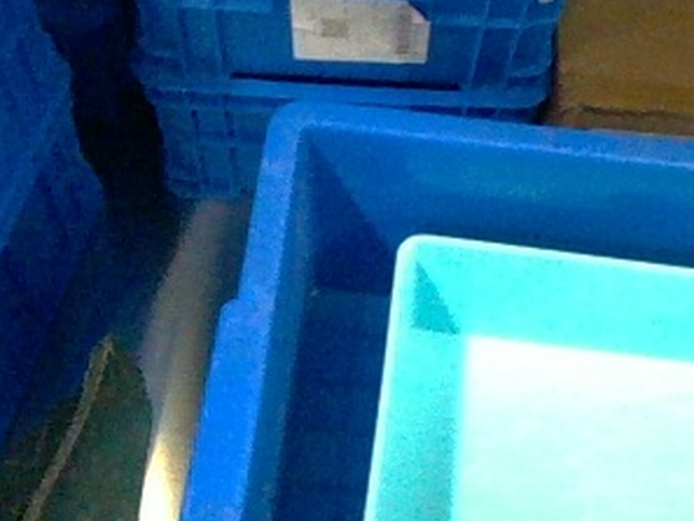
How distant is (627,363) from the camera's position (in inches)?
23.26

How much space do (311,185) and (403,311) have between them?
84 millimetres

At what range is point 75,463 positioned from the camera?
0.285ft

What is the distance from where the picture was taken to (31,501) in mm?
82

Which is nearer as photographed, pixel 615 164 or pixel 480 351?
pixel 615 164

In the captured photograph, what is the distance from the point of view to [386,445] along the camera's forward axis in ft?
1.55

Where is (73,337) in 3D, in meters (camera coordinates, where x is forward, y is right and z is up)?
(0.778, -0.211, -0.058)

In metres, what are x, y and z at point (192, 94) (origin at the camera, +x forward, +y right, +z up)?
(0.718, -0.114, 0.125)

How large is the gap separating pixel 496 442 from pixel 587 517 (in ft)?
0.22

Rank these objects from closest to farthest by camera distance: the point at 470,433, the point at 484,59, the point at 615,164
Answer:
the point at 615,164 → the point at 470,433 → the point at 484,59

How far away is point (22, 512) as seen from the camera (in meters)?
0.08

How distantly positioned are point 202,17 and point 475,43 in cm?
19.1

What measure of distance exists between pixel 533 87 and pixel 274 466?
369 mm

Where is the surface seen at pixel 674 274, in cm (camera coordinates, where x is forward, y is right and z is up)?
(50.6, 18.0, -0.8)

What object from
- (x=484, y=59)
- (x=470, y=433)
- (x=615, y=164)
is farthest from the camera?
(x=484, y=59)

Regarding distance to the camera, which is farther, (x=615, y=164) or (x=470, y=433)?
(x=470, y=433)

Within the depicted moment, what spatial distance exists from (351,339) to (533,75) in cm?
25.5

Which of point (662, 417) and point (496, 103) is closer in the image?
point (662, 417)

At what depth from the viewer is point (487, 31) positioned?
25.76 inches

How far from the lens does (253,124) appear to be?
29.59 inches

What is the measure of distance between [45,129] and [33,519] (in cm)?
64.4

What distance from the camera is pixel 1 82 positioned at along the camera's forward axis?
61.4 centimetres

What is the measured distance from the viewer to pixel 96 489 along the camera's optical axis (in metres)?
0.09
